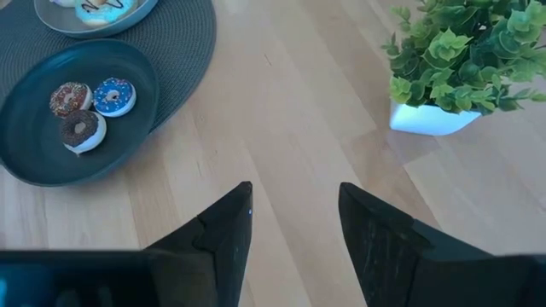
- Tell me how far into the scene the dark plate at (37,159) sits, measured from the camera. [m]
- 0.312 meters
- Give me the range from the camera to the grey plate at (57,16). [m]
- 0.392 meters
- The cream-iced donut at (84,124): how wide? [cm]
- 4.8 centimeters
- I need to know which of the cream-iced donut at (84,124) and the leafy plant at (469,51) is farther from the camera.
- the cream-iced donut
